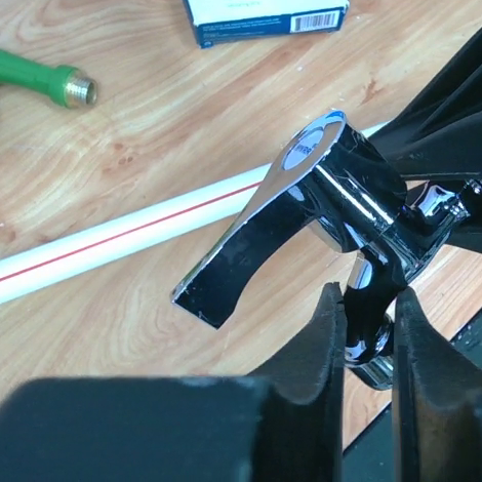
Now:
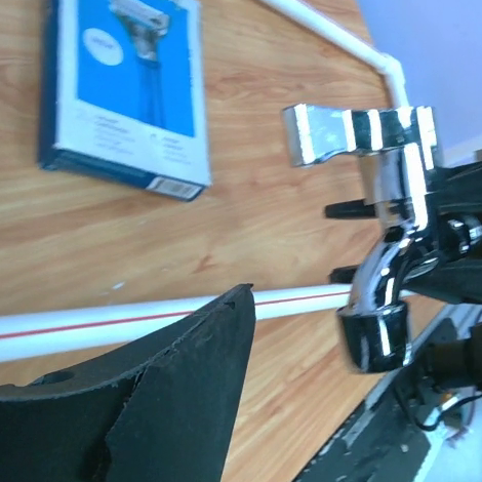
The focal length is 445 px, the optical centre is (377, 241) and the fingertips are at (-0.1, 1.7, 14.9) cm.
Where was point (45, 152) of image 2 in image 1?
[195, 32]
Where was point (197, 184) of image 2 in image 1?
[333, 8]
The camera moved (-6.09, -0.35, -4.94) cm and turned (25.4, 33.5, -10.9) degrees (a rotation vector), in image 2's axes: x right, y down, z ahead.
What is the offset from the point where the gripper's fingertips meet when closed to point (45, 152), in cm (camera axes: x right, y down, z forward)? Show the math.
Match in image 1: (195, 32)
Lens distortion: small
Without the rotation = (195, 32) rotated by (-25.4, -33.5, 10.9) degrees = (-142, 130)
Parallax in x = -142 - 45 = -187 px
Pixels from centre = -142 - 377 = -519 px
Depth = (focal length × move right - pixels from centre × move ahead) / parallax = (445 × (-6.09) - (-519) × (-4.94)) / (-187) = (-2710.05 - 2563.86) / (-187) = -5273.91 / (-187) = 28.2 cm
Right of the camera ≈ -21.4 cm
Down from the camera ≈ -5.7 cm
From the fingertips = (right, down, depth) - fingertips = (-21.4, -5.7, 28.2) - (-0.1, 1.7, 14.9) = (-21.3, -7.4, 13.3) cm
Would closing now pinch that exact spot? no
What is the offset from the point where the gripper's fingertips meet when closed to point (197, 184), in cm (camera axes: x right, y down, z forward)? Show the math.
Match in image 1: (333, 8)
Lens distortion: small
Without the rotation = (333, 8) rotated by (-25.4, -33.5, 10.9) degrees = (79, 172)
Parallax in x = 79 - 197 = -118 px
Pixels from centre = 79 - 377 = -298 px
Depth = (focal length × move right - pixels from centre × move ahead) / parallax = (445 × (-6.09) - (-298) × (-4.94)) / (-118) = (-2710.05 - 1472.12) / (-118) = -4182.17 / (-118) = 35.4 cm
Right of the camera = (x - centre x) × depth / focal length = (197 - 377) × 35.4 / 445 = -14.3 cm
Down from the camera = (y - centre y) × depth / focal length = (184 - 241) × 35.4 / 445 = -4.5 cm
From the fingertips = (right, down, depth) - fingertips = (-14.3, -4.5, 35.4) - (-0.1, 1.7, 14.9) = (-14.2, -6.2, 20.5) cm
Would closing now pinch that exact spot? no
